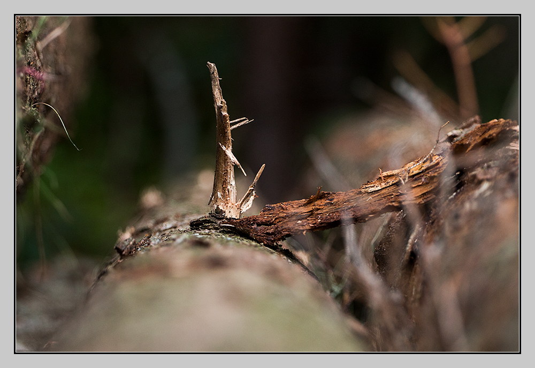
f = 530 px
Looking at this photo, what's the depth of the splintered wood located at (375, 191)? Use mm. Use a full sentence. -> Looking through the camera, the splintered wood located at (375, 191) is about 391 millimeters away.
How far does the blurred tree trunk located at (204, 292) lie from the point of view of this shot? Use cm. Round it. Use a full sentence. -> The range from the camera to the blurred tree trunk located at (204, 292) is 32 centimeters.
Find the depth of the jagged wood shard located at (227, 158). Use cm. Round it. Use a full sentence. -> The jagged wood shard located at (227, 158) appears at a camera distance of 40 centimeters.
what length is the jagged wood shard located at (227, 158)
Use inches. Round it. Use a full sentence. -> The real-world length of the jagged wood shard located at (227, 158) comes to approximately 5 inches.
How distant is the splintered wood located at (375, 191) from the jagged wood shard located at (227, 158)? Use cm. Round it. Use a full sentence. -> The distance separating the jagged wood shard located at (227, 158) and the splintered wood located at (375, 191) is roughly 11 centimeters.
